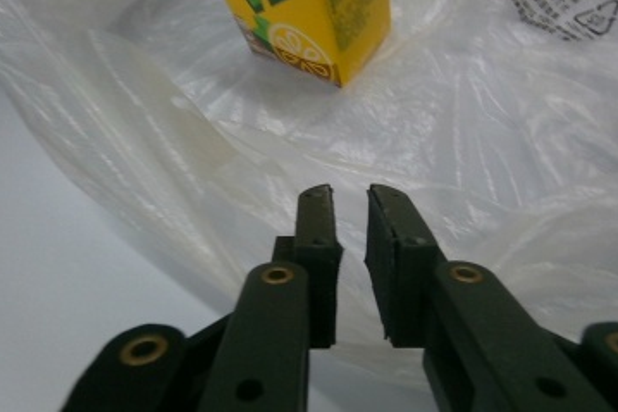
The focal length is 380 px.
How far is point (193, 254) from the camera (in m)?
0.16
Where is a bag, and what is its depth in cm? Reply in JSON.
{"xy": [522, 171], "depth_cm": 14.3}
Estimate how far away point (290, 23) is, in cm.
15.5
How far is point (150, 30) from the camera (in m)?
0.23
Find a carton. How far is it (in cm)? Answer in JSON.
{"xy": [314, 33], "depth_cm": 15.2}
